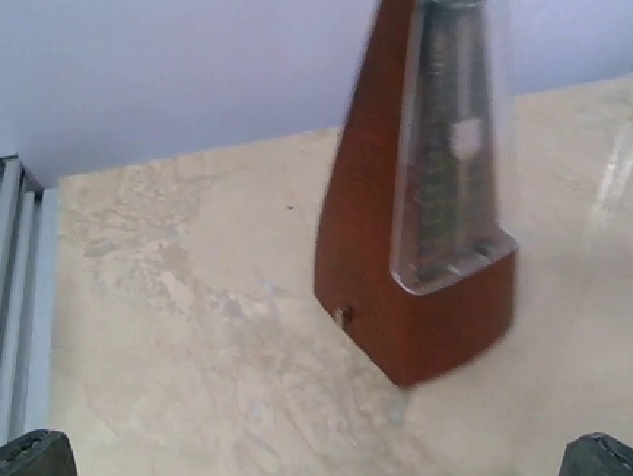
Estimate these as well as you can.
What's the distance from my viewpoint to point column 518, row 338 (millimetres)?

346 millimetres

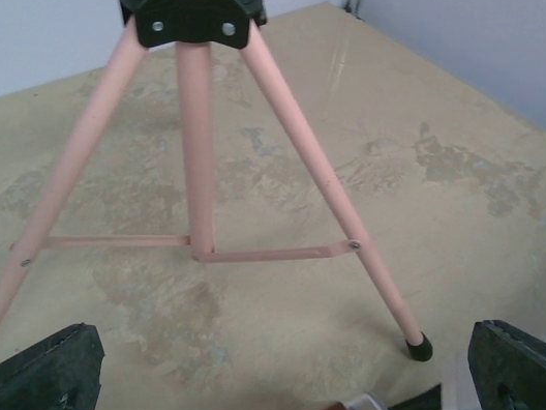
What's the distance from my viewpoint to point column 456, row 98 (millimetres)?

624 millimetres

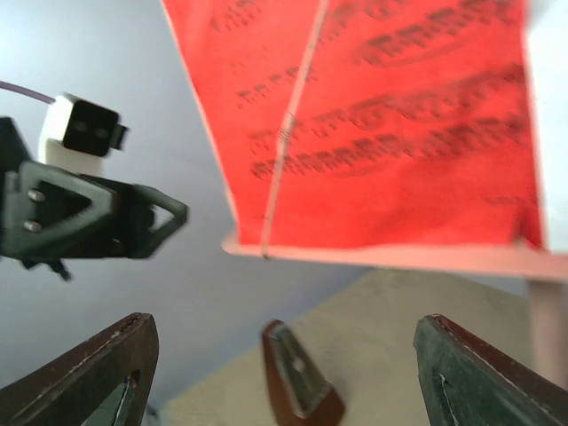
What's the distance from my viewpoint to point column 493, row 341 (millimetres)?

624 millimetres

